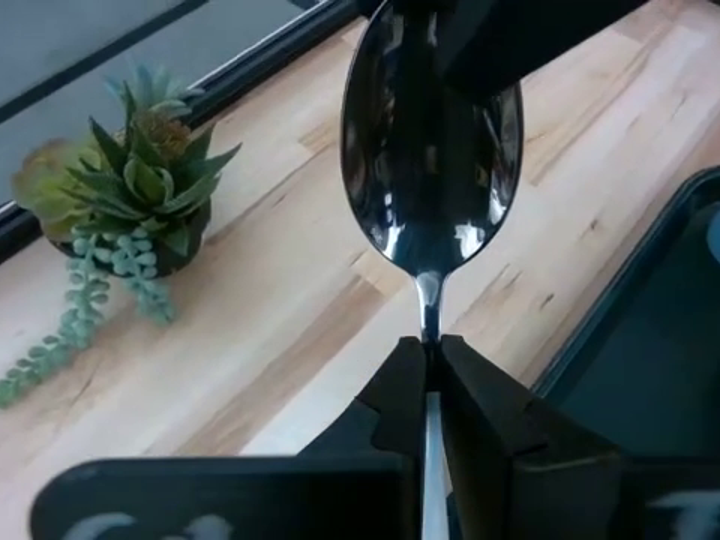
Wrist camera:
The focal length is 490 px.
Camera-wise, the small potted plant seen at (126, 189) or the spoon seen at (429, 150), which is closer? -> the spoon
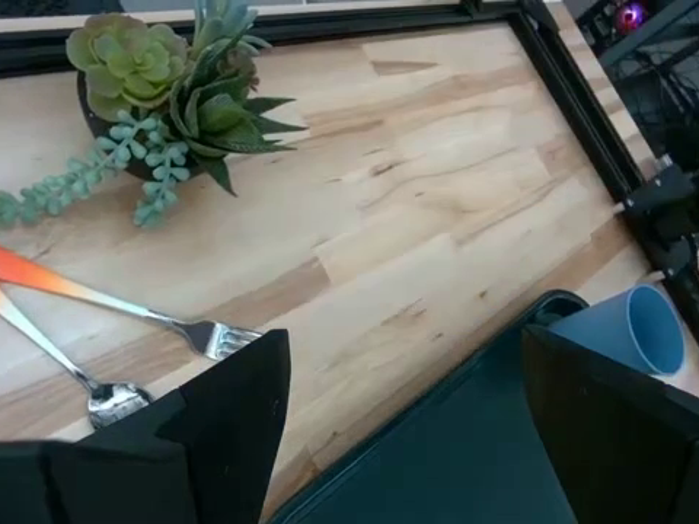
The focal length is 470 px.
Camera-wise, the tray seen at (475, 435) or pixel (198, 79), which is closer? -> pixel (198, 79)
